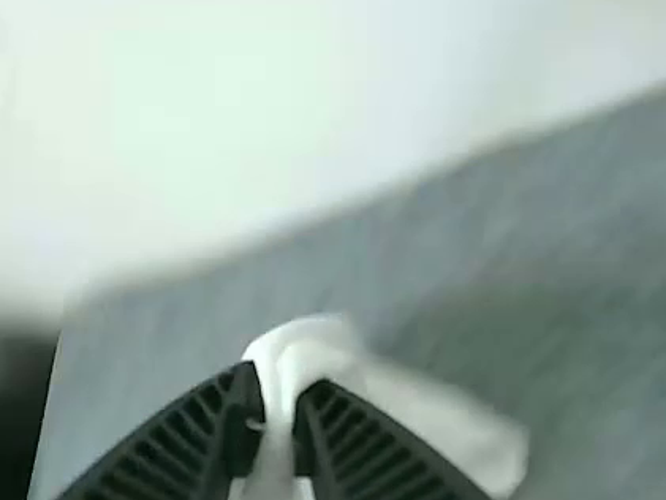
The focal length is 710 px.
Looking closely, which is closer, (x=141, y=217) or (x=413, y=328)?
(x=413, y=328)

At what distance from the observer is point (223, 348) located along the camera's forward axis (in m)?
0.485

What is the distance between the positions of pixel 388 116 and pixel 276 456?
0.337 metres

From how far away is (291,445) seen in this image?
0.416 feet

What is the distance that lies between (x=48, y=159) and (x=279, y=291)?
0.172 m

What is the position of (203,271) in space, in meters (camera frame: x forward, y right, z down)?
(0.531, -0.097, 0.016)

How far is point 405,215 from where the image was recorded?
46.3 cm

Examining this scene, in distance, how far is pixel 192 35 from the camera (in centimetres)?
38.7

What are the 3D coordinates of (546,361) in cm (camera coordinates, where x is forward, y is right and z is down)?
(37.4, 11.1, 5.8)

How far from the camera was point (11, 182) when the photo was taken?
47.0cm

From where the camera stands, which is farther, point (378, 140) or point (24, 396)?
point (24, 396)

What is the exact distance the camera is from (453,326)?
0.409 meters

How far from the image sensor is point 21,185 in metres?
0.473

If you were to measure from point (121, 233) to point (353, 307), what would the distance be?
188mm

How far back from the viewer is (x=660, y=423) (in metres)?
0.335

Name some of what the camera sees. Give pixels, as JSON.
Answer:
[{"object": "white shirt", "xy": [445, 432]}]

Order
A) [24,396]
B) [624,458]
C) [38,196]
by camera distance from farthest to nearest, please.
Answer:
[24,396] → [38,196] → [624,458]

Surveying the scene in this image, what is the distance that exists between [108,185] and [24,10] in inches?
5.12
